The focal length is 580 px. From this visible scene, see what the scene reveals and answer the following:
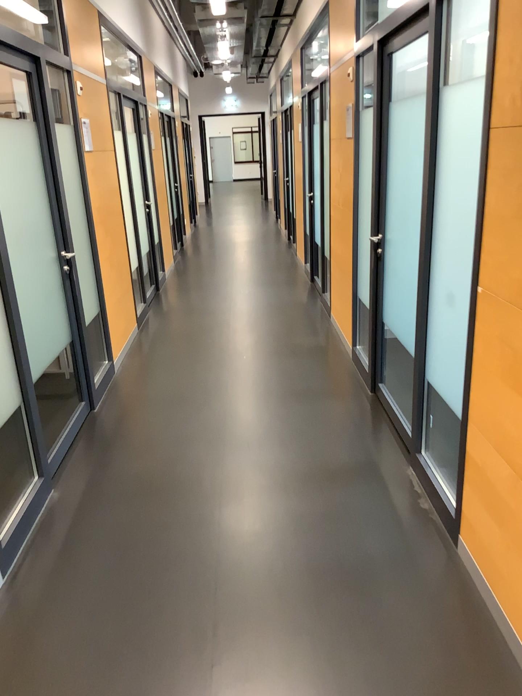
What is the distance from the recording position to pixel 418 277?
2.57m

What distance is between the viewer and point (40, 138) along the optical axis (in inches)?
123

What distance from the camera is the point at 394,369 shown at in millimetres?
3824

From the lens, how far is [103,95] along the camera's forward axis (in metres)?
4.42

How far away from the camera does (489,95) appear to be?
173 centimetres

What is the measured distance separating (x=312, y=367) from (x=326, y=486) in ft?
5.11

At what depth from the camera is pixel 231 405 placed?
368 centimetres

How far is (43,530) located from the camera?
2537 mm

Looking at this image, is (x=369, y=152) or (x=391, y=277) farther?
(x=391, y=277)

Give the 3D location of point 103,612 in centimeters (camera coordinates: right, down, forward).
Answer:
(-56, 97, 207)

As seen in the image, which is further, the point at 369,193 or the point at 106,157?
the point at 106,157

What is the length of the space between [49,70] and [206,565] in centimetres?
269

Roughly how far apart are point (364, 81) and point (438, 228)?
1.73 meters

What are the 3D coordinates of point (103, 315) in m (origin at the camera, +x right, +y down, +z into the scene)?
(-1.13, -0.18, 4.16)

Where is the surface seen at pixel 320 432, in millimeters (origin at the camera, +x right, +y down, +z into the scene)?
(348, 524, 3293)

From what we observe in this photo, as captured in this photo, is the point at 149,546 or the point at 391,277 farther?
the point at 391,277

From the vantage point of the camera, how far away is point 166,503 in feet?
8.86

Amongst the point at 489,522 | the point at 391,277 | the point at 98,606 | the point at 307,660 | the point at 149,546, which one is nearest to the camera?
the point at 307,660

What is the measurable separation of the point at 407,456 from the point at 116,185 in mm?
3181

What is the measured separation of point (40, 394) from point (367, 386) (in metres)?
2.09

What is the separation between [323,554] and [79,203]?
2.55 metres

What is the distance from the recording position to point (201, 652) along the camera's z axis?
1887mm

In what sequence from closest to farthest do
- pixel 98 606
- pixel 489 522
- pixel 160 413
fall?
pixel 489 522 < pixel 98 606 < pixel 160 413
